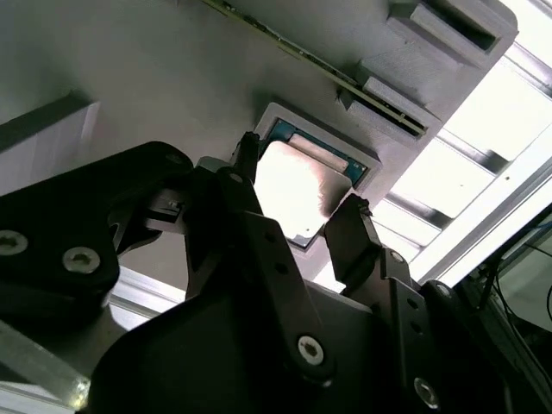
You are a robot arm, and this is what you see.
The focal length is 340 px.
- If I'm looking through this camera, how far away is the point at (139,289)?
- 23 cm
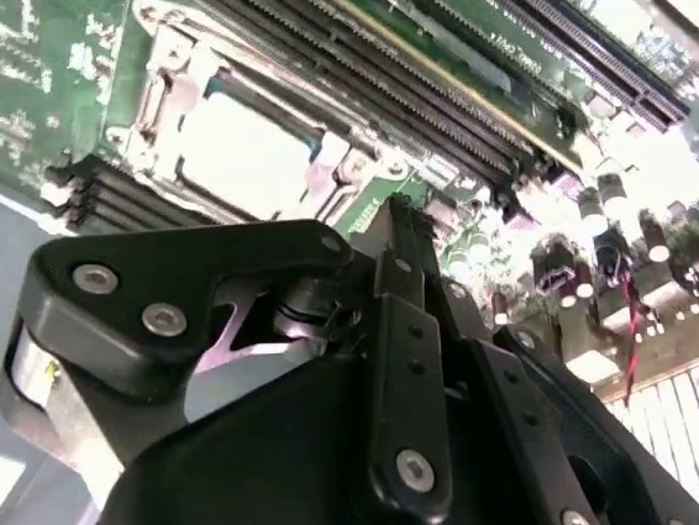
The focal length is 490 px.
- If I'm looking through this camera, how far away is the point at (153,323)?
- 7 cm
